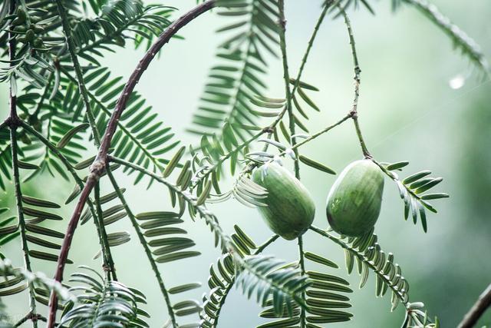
the green fruit located at (285, 201) z distance from camera = 30 centimetres
the fern-like foliage located at (130, 126) z distance from camera = 34 centimetres
pixel (243, 56) z distance from camera = 22 centimetres
pixel (98, 74) z distance from camera = 35 centimetres
